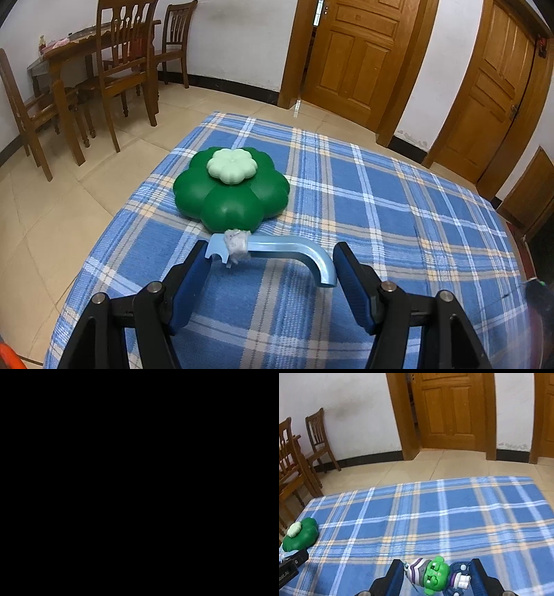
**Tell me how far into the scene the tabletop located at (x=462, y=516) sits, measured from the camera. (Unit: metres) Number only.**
0.25

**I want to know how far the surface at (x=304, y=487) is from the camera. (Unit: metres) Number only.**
2.09

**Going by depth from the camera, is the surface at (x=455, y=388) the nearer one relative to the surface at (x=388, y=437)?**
yes

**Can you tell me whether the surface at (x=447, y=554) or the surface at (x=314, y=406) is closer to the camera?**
surface at (x=447, y=554)

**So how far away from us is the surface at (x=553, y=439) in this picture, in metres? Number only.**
1.41

